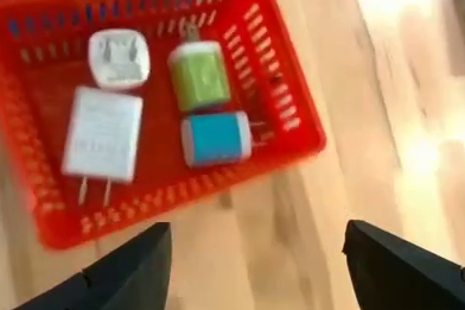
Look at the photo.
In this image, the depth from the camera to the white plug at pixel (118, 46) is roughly 20.3 centimetres.
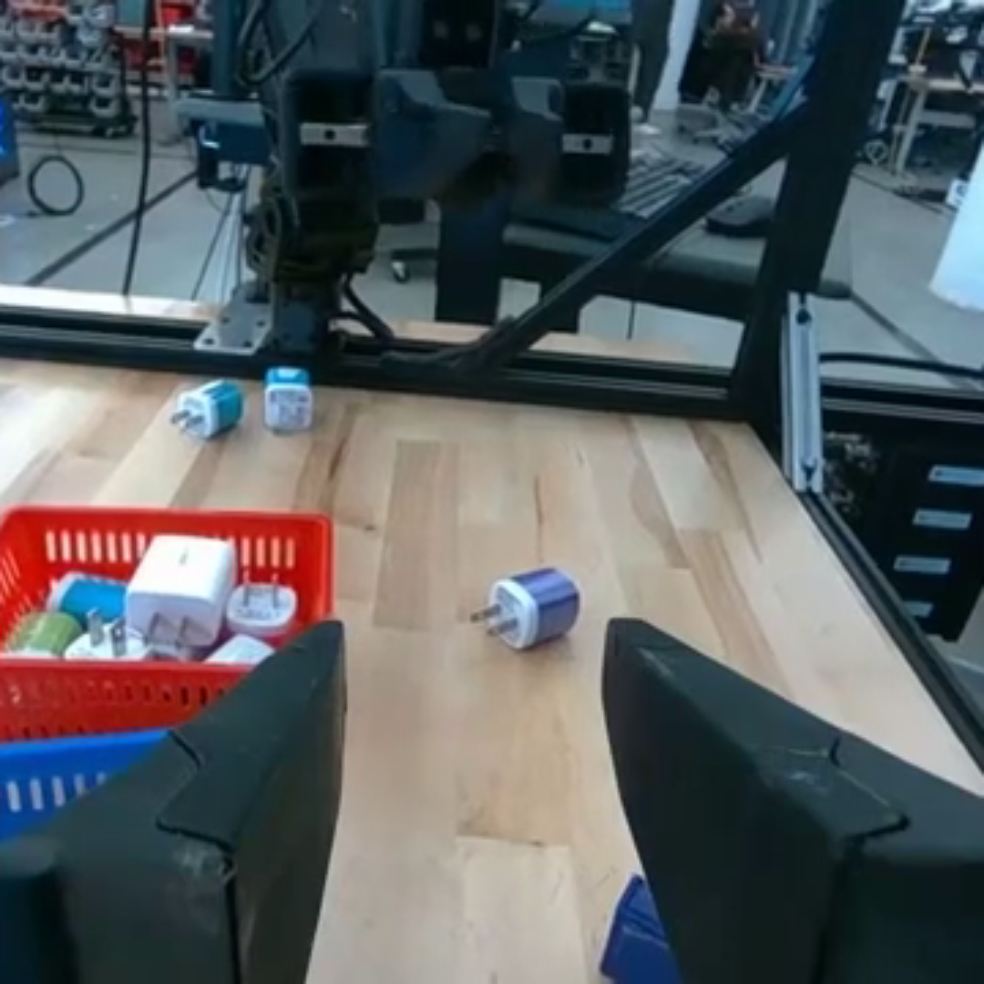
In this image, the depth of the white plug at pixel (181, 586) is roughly 37.5 centimetres.
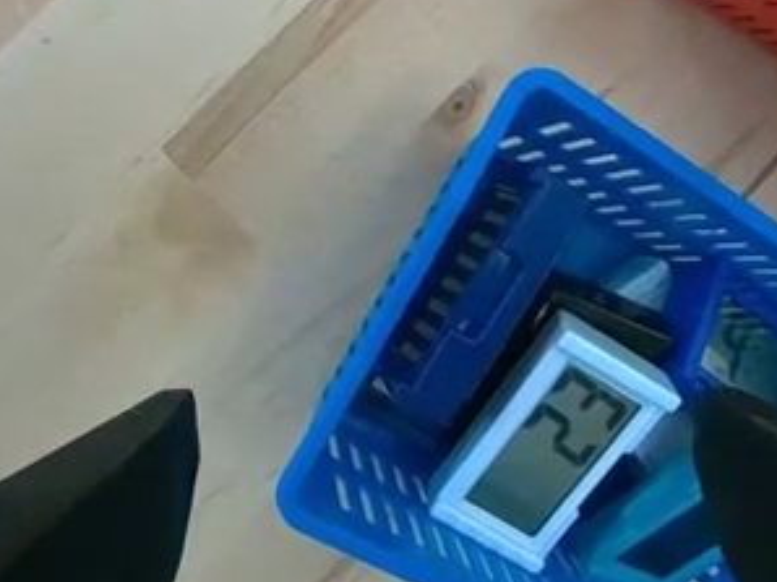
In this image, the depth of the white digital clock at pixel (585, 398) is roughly 21.1 centimetres.
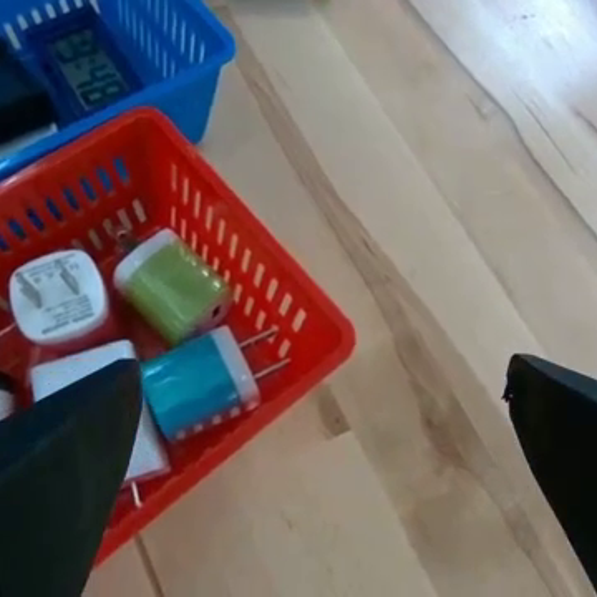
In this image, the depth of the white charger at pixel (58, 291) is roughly 18.2 centimetres.
